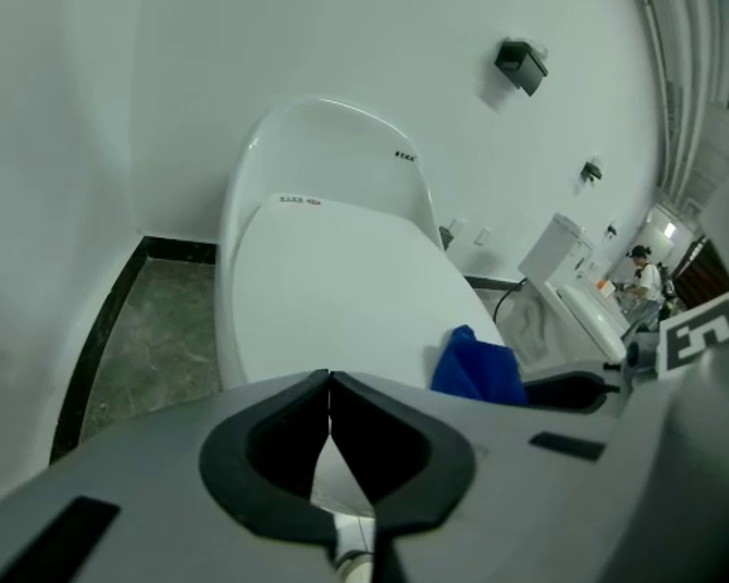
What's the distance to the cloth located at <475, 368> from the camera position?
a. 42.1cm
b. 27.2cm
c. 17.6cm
c. 17.6cm
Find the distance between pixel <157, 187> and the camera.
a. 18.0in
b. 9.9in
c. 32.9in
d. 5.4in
a. 18.0in
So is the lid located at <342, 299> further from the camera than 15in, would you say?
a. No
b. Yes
a. No
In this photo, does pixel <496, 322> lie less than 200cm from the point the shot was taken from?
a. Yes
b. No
a. Yes
